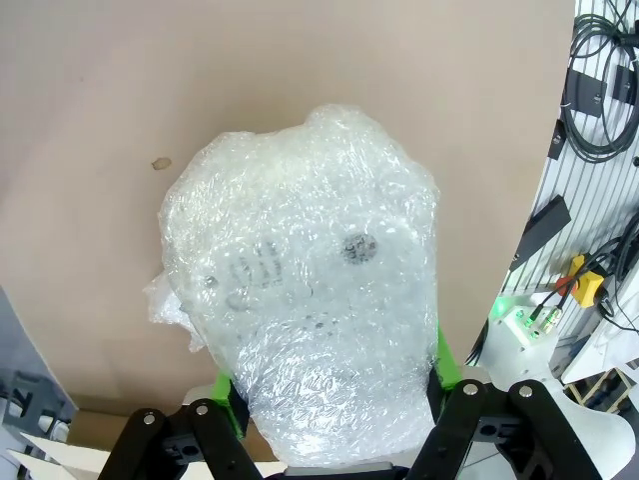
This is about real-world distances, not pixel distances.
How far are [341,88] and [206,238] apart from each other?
202mm

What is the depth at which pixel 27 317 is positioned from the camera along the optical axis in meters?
0.335

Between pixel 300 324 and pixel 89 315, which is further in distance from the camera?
pixel 89 315

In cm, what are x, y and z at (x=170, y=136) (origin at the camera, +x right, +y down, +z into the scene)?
(-11.5, -8.3, 25.5)

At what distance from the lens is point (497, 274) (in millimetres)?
385

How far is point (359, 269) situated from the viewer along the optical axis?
0.098 m

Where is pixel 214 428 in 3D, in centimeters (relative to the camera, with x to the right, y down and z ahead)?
(-3.0, 5.3, 9.1)

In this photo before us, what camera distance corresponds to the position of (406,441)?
0.138 meters

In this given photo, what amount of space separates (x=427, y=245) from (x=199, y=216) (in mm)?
64

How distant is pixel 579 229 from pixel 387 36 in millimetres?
565

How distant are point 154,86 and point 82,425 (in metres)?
0.505

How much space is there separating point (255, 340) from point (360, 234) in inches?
1.80

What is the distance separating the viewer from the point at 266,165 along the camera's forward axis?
3.79 inches

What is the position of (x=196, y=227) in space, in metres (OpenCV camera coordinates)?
(-0.033, -0.004, 0.094)

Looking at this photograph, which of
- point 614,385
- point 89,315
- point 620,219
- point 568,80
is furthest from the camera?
point 614,385

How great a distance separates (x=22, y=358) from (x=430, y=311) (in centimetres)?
252.2

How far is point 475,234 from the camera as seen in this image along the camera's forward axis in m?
0.346

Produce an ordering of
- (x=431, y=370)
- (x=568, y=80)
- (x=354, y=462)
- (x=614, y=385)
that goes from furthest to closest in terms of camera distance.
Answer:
1. (x=614, y=385)
2. (x=568, y=80)
3. (x=354, y=462)
4. (x=431, y=370)

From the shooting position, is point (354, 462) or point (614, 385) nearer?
point (354, 462)

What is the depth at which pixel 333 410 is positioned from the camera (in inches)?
4.84

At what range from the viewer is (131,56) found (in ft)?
0.707

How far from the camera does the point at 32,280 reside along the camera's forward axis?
0.307 metres
